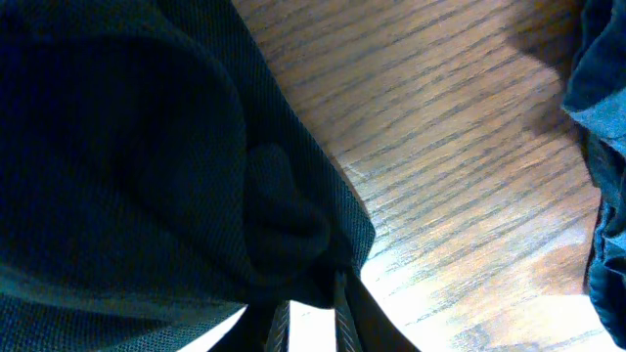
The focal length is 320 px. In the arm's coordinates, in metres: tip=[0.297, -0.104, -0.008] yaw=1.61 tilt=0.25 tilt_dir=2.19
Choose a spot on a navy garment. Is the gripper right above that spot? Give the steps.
Navy garment: at (594, 103)
Spot straight below the gripper: (309, 291)
Offset right in the image ~ 0.059 m
Offset up in the image ~ 0.057 m
Image right, in the arm's axes = (cos(yaw), sin(yaw)) = (cos(1.61), sin(1.61)) = (-0.039, 0.999)
Image up, in the arm's axes = (-sin(yaw), cos(yaw)) = (-0.999, -0.039)
Move = offset right * image right + offset up * image up = 0.059 * (-0.039, 0.999) + 0.057 * (-0.999, -0.039) = (-0.059, 0.057) m
Target = tip + move = (0.297, -0.104) + (-0.059, 0.057) = (0.238, -0.047) m
Length of the move = sqrt((-0.059)**2 + 0.057**2) = 0.082 m
Lined up (within 0.02 m)? 0.082 >= 0.02, so no
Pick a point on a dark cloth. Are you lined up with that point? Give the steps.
Dark cloth: at (183, 215)
Spot straight below the gripper: (309, 291)
Offset right in the image ~ -0.032 m
Offset up in the image ~ 0.029 m
Image right, in the arm's axes = (cos(yaw), sin(yaw)) = (cos(1.61), sin(1.61)) = (-0.039, 0.999)
Image up, in the arm's axes = (-sin(yaw), cos(yaw)) = (-0.999, -0.039)
Move = offset right * image right + offset up * image up = -0.032 * (-0.039, 0.999) + 0.029 * (-0.999, -0.039) = (-0.028, -0.033) m
Target = tip + move = (0.297, -0.104) + (-0.028, -0.033) = (0.269, -0.137) m
Length of the move = sqrt((-0.028)**2 + (-0.033)**2) = 0.043 m
Lined up (within 0.02 m)? 0.043 >= 0.02, so no
